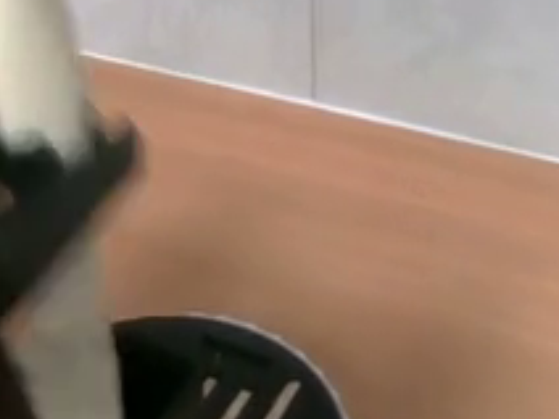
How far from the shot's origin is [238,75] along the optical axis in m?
0.751

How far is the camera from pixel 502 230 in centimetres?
62.2

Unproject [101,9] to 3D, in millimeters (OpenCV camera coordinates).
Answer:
(-156, -173, 772)

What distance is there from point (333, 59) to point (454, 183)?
13.7cm

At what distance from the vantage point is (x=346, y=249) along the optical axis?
624 mm

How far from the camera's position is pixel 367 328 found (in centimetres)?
56.5

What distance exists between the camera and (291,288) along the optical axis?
59.8 cm

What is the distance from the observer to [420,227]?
0.634m

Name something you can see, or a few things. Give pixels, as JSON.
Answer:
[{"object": "cream handle", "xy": [30, 69]}]

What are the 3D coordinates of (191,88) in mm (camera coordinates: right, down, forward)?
(-79, -106, 781)

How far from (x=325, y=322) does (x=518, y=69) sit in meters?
0.229

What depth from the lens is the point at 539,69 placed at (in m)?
0.621

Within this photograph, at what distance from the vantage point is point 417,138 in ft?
2.299

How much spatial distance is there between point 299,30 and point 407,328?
262 mm

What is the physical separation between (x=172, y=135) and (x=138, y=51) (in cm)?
10.2
